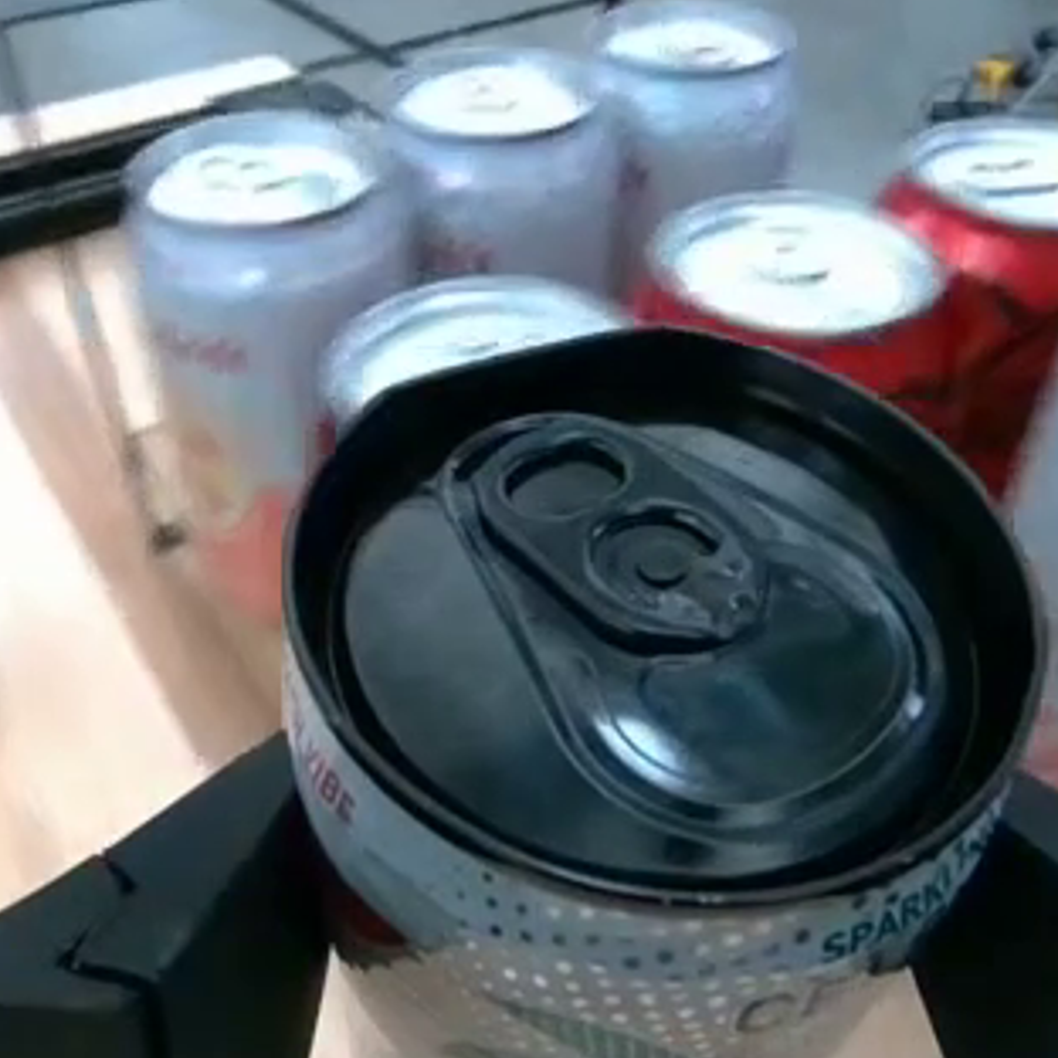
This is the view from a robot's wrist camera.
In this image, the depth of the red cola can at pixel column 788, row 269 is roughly 0.214m.
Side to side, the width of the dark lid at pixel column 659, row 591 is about 0.054m.
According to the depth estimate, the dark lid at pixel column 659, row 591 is 0.080m from the camera.
